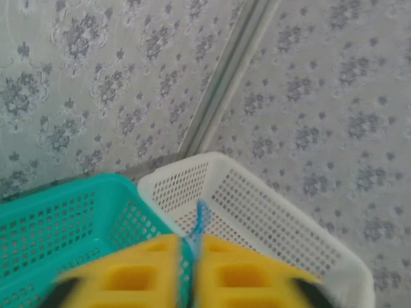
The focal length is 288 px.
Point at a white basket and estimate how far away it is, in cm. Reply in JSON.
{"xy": [273, 215], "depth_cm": 55.2}
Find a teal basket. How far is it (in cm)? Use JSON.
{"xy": [19, 230], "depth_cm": 33.4}
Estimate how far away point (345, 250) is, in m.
0.489
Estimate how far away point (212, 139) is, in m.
0.630
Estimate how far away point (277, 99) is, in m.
0.524
